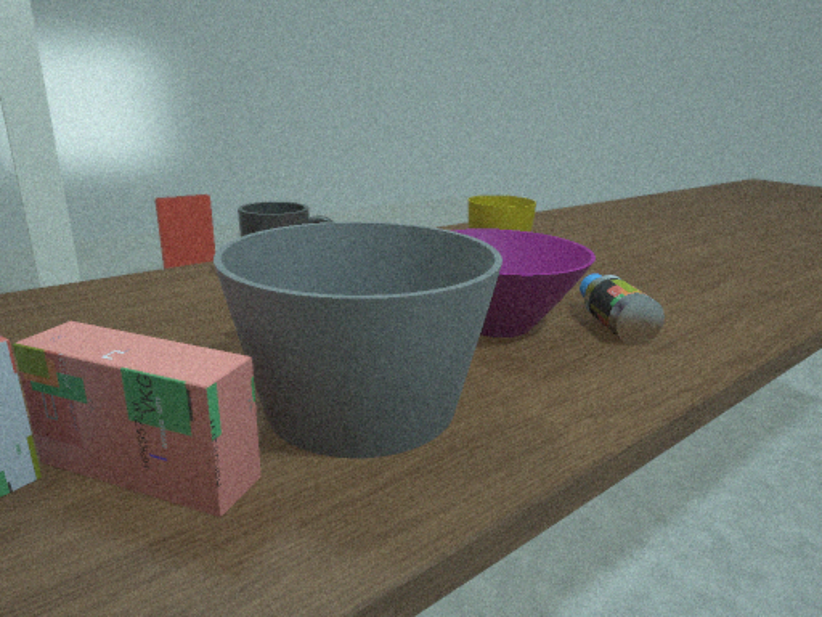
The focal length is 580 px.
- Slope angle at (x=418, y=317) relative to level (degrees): 78°
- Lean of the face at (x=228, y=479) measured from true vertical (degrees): 0°
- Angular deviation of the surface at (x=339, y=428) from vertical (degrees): 13°
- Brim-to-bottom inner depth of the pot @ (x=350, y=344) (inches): 4.3 inches
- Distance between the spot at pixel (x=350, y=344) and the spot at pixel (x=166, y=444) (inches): 4.3 inches
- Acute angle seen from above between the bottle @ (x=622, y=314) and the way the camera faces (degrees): 8°
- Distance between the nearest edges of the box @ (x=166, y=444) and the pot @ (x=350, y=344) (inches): 0.7 inches
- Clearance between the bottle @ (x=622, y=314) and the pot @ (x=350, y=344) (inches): 6.9 inches
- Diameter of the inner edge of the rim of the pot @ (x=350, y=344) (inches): 7.0 inches
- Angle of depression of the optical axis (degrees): 21°
